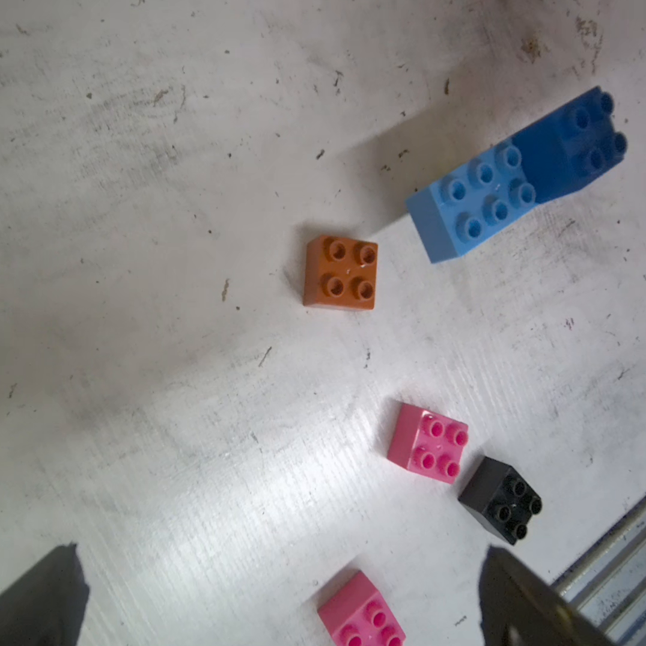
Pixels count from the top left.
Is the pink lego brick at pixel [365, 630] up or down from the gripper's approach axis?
Go down.
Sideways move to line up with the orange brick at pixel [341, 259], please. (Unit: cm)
2.9 cm right, approximately.
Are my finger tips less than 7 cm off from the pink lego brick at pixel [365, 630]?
No
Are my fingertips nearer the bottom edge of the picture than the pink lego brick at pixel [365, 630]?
No.
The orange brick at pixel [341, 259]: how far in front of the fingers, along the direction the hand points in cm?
12.4 cm in the pointing direction.
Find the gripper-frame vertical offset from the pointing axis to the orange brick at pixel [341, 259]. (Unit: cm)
Offset is 3.4 cm up.
